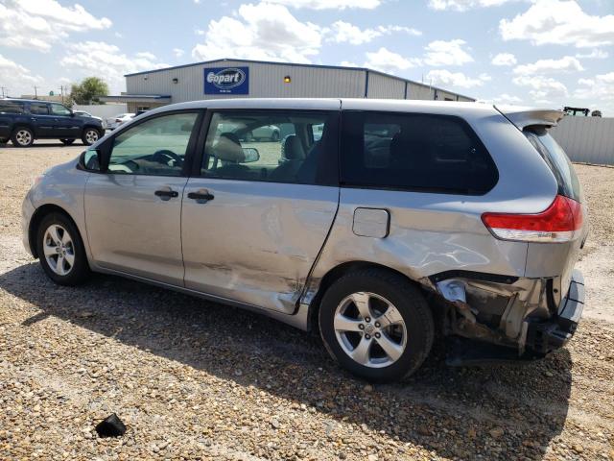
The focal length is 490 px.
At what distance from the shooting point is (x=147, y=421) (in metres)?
2.68

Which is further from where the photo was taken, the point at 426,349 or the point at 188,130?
the point at 188,130

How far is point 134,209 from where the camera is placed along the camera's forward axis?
3.92 meters

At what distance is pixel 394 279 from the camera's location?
2.90 meters

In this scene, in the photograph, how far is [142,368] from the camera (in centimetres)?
320

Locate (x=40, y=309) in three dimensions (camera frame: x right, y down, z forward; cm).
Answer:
(-218, 65, 403)

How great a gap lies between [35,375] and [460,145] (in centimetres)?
293

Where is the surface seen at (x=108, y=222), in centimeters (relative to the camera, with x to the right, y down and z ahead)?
(-165, -7, 410)

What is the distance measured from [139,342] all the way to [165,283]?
21.1 inches

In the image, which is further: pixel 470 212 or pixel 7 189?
pixel 7 189

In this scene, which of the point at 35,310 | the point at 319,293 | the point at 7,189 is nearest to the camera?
the point at 319,293

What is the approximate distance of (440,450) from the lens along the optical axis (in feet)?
8.33

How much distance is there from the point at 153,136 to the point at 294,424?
2542mm

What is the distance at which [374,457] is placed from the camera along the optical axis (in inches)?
97.5

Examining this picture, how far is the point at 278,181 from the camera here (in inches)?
130

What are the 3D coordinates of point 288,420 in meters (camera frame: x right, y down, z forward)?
(-0.10, 1.06, 2.75)

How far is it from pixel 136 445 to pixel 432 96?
46339 mm

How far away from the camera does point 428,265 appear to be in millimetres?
2777

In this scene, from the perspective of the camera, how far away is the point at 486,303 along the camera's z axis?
8.95ft

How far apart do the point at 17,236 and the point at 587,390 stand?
6.41m

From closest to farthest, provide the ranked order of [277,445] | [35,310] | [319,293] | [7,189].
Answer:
[277,445], [319,293], [35,310], [7,189]

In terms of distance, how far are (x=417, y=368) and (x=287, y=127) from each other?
1.81 m

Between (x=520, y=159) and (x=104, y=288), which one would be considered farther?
(x=104, y=288)
